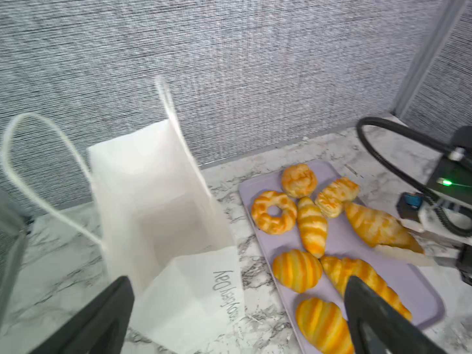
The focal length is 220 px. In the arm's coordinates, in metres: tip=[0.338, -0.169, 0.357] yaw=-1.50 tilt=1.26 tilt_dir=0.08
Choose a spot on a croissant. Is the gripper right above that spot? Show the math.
Croissant: at (376, 229)
Where the gripper would land: below the picture
Error right in the picture ≈ 0.262 m
Error up in the picture ≈ 0.175 m
Picture right, in the arm's axes = (cos(yaw), sin(yaw)) = (cos(-1.50), sin(-1.50)) = (0.071, -0.997)
Picture up, in the arm's axes = (-sin(yaw), cos(yaw)) = (0.997, 0.071)
Move = error right × picture right + error up × picture up = 0.262 × (0.071, -0.997) + 0.175 × (0.997, 0.071) = (0.193, -0.249) m
Target = tip + move = (0.338, -0.169) + (0.193, -0.249) = (0.531, -0.418) m
Length of the move = √(0.193² + (-0.249)²) = 0.315 m
Lined up (within 0.02 m)? 0.315 ≥ 0.02, so no
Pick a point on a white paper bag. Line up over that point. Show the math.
White paper bag: at (157, 200)
Where the gripper would land: below the picture
Error right in the picture ≈ -0.133 m
Error up in the picture ≈ 0.191 m
Picture right, in the arm's axes = (cos(yaw), sin(yaw)) = (cos(-1.50), sin(-1.50)) = (0.071, -0.997)
Picture up, in the arm's axes = (-sin(yaw), cos(yaw)) = (0.997, 0.071)
Move = error right × picture right + error up × picture up = -0.133 × (0.071, -0.997) + 0.191 × (0.997, 0.071) = (0.181, 0.146) m
Target = tip + move = (0.338, -0.169) + (0.181, 0.146) = (0.519, -0.023) m
Length of the move = √(0.181² + 0.146²) = 0.233 m
Already lined up (within 0.02 m)? 0.233 ≥ 0.02, so no
